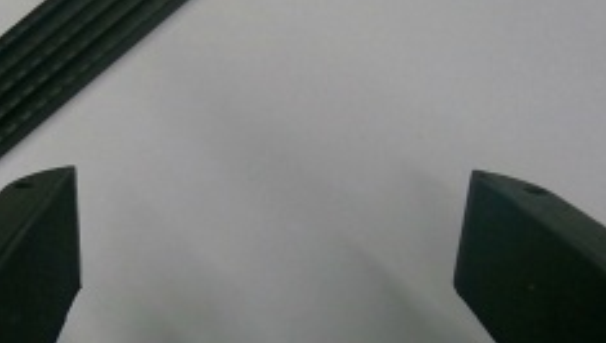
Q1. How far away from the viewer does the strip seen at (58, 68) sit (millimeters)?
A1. 143 mm

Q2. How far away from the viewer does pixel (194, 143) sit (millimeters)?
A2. 138 mm

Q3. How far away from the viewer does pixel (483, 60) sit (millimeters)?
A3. 151 mm

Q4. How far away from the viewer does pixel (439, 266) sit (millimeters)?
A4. 127 mm

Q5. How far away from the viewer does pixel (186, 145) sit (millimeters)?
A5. 138 mm

